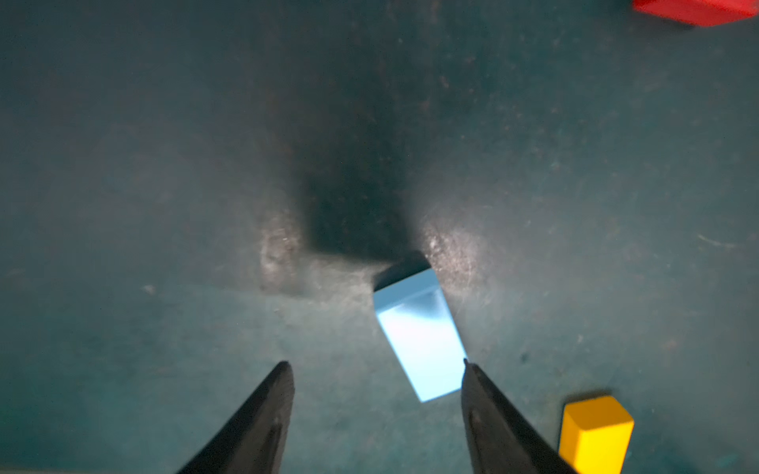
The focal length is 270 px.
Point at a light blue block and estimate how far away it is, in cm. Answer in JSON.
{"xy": [412, 310], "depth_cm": 10.4}
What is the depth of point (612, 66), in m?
0.09
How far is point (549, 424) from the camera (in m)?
0.15
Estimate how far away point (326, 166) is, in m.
0.10
